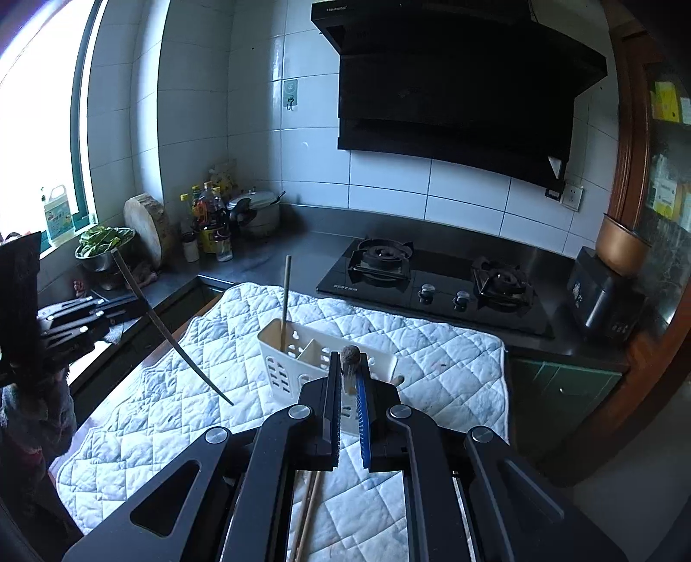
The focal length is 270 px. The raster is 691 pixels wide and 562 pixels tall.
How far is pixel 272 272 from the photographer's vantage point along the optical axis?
2.867 feet

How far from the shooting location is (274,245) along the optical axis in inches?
41.45

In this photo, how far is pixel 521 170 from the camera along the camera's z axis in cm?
73.7

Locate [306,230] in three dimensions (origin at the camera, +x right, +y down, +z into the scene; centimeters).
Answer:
(-17.4, -29.5, 120.1)

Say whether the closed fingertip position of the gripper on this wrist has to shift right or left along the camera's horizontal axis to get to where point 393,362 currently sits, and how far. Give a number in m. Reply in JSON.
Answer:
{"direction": "right", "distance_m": 0.065}

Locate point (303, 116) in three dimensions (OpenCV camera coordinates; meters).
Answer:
(-0.174, -0.763, 0.950)

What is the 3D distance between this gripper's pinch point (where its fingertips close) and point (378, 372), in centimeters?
26.1

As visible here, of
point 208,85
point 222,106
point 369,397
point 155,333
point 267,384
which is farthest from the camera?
point 222,106

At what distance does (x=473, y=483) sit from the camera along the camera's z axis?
52 mm

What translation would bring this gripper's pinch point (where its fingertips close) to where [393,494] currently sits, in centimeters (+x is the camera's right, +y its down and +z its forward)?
(6.9, 24.9, 16.7)

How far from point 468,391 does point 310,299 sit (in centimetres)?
44.7

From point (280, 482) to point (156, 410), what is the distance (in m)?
0.50

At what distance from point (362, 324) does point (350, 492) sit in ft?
1.26

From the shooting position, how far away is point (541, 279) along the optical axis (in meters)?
0.89

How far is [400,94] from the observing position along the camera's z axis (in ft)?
2.37

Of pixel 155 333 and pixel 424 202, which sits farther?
pixel 424 202

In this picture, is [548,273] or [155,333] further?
[548,273]

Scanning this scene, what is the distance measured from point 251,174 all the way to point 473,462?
4.516 feet

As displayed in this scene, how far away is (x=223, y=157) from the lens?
1110 mm

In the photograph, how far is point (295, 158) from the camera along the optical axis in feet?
3.49

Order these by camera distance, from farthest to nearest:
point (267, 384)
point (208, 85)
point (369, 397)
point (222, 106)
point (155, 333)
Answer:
point (222, 106) → point (208, 85) → point (155, 333) → point (267, 384) → point (369, 397)

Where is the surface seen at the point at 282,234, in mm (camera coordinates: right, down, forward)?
(-277, -268, 1154)

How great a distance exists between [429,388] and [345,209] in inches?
33.42

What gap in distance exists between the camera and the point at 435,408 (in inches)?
16.71

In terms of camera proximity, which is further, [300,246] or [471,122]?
[300,246]

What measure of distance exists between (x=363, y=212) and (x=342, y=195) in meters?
0.12

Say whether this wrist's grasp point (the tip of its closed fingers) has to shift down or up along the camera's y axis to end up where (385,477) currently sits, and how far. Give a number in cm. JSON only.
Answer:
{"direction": "down", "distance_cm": 23.3}
